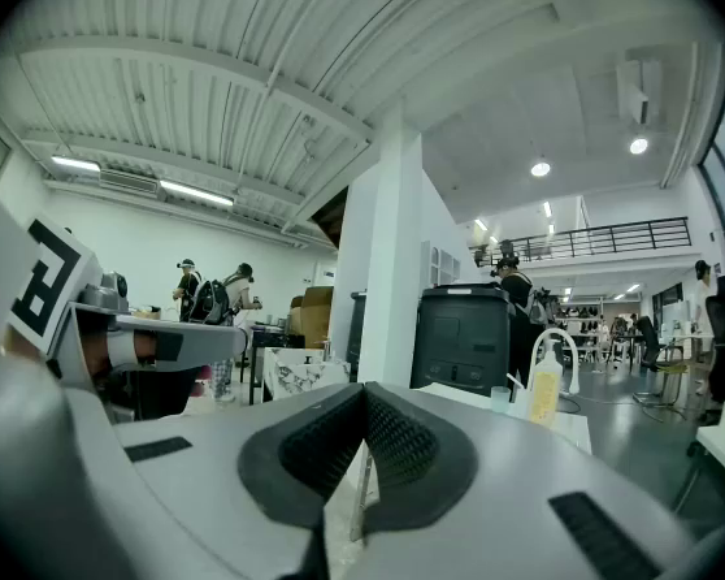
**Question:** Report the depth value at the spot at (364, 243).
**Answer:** ~6.2 feet

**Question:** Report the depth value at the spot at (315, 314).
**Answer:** ~6.7 feet

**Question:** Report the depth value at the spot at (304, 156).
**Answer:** ~6.9 feet

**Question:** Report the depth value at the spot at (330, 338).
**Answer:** ~6.1 feet

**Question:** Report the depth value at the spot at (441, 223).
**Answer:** ~10.2 feet

